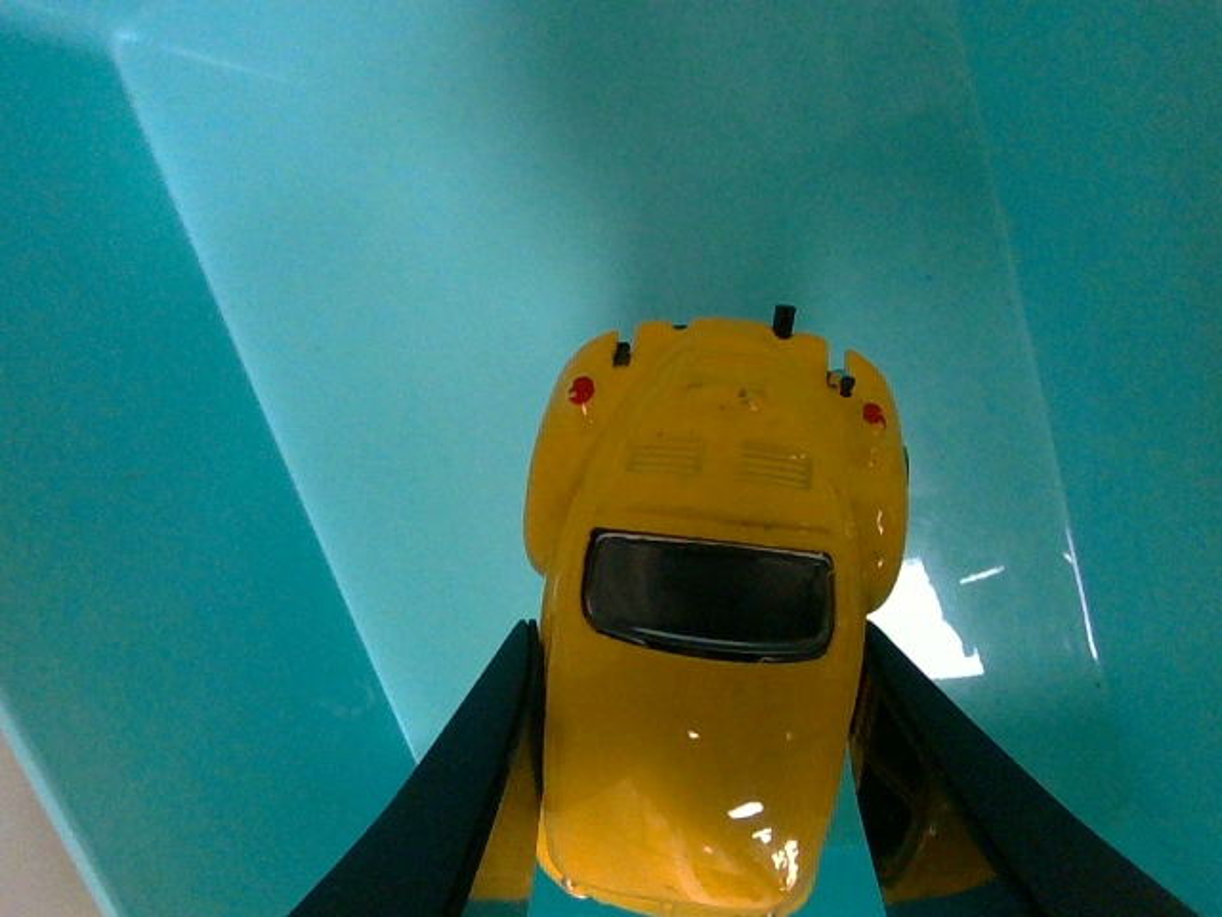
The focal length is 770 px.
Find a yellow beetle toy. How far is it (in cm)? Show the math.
Position in the image: (711, 633)
Opposite edges: (543, 611), (869, 611)
Size in the image = 869 − 543 = 326 px
Physical size ≈ 3.4 cm
Distance = focal length × physical size ÷ size in the image = 770 × 3.4 ÷ 326 = 8.0 cm
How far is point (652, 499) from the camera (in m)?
0.079
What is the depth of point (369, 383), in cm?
19.8
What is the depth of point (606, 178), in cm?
17.4
